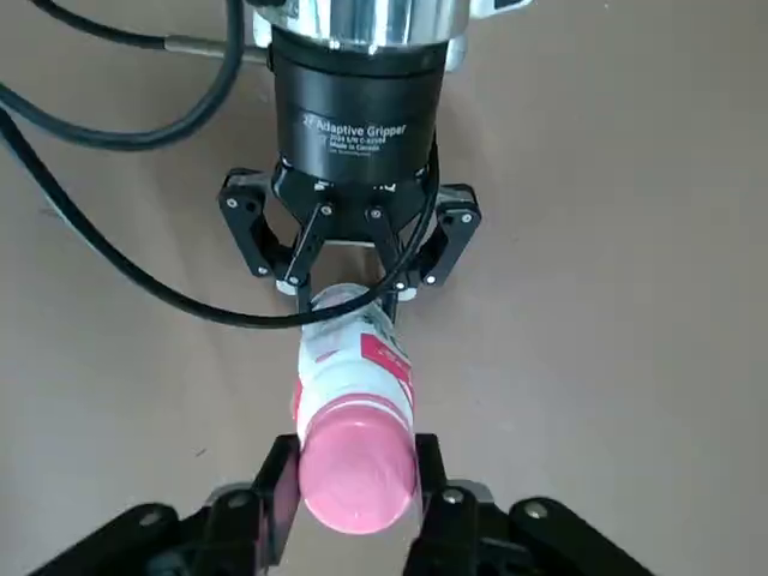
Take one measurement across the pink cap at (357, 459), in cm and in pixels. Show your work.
Actual size ≈ 3.9 cm
Edges: (357, 405), (357, 533)
Size in the image = 533 − 405 = 128 px
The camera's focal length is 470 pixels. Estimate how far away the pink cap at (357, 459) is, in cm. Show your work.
Depth = focal length × actual size / size in the image = 470 × 3.9 / 128 = 14.3 cm
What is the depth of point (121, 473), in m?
0.351
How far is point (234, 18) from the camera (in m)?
0.179
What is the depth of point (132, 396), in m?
0.344
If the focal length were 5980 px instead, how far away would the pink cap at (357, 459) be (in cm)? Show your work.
Depth = focal length × actual size / size in the image = 5980 × 3.9 / 128 = 182.2 cm
